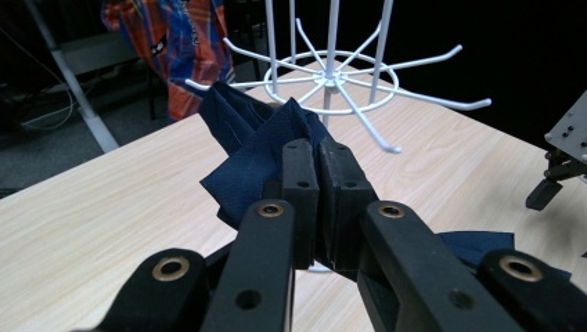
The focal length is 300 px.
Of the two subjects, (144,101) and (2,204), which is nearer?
(2,204)

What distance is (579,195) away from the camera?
421 millimetres

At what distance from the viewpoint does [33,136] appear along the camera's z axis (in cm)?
157.7

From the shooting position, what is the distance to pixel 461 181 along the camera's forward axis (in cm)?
43.7

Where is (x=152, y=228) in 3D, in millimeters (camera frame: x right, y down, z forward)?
(-174, 78, 371)

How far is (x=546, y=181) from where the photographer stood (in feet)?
1.17

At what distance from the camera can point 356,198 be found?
0.268 ft

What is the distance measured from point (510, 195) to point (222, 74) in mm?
964

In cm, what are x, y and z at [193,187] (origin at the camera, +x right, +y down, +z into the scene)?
(-14.1, 3.0, 42.1)

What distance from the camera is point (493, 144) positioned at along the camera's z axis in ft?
1.64

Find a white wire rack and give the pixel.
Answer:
(332, 76)

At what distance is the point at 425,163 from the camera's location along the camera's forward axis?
0.46 metres

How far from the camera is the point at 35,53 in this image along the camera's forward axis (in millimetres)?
1627

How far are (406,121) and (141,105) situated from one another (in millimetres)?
1654

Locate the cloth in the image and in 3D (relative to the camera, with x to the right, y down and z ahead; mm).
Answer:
(252, 148), at (-18, -8, 130)

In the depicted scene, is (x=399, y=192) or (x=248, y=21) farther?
(x=248, y=21)

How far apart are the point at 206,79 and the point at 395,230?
108.5 cm

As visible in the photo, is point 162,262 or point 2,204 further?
point 2,204

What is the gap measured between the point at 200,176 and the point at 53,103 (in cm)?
193.6
